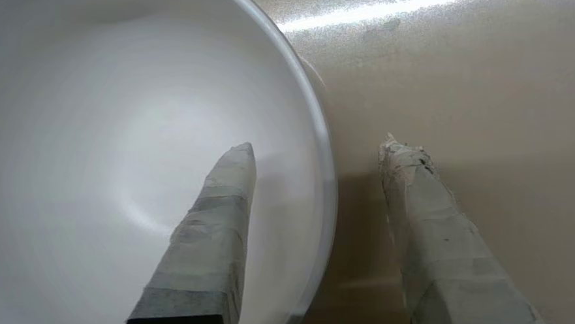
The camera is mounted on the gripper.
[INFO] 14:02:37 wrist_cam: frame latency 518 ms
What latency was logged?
518 ms
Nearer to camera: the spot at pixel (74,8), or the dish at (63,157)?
spot at pixel (74,8)
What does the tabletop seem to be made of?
Shiny metal, perhaps steel
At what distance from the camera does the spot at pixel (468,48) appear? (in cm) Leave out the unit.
13.8
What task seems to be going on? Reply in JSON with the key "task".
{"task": "grasping a round white dish by its rim"}
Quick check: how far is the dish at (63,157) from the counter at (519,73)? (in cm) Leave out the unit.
15.1
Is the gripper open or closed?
Open
